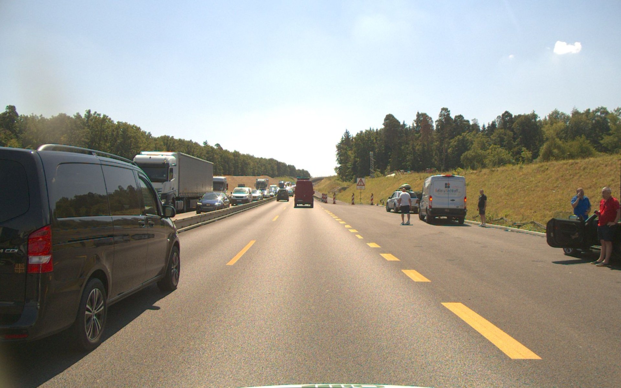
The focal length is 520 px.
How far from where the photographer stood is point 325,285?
8.84 meters

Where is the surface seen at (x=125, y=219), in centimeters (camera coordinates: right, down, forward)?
(-218, 31, 596)

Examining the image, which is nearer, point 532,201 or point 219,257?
point 219,257

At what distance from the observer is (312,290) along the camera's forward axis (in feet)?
27.3

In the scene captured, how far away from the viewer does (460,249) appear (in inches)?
593

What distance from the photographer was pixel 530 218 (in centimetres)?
2603

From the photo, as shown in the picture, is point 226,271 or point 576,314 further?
point 226,271

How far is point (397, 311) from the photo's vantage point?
704cm

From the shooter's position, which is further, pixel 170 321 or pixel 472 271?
pixel 472 271

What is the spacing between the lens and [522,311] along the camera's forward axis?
7.03m

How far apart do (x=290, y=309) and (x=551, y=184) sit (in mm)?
25803

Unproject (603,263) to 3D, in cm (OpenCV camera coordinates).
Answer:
(661, 159, 1199)

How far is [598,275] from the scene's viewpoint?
34.4 ft

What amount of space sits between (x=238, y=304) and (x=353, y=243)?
30.4 ft

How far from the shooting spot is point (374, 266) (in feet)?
37.4

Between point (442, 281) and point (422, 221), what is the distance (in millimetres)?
19991

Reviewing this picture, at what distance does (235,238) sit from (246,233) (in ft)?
7.12

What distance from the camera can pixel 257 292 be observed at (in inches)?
321

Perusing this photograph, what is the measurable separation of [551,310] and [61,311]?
6.04m

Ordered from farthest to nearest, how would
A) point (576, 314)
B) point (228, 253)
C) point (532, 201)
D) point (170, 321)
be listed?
point (532, 201), point (228, 253), point (576, 314), point (170, 321)

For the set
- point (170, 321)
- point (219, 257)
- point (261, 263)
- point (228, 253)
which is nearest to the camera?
point (170, 321)

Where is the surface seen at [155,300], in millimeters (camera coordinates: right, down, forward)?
(-2222, 1457, 7250)

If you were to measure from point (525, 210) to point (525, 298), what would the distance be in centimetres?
2125
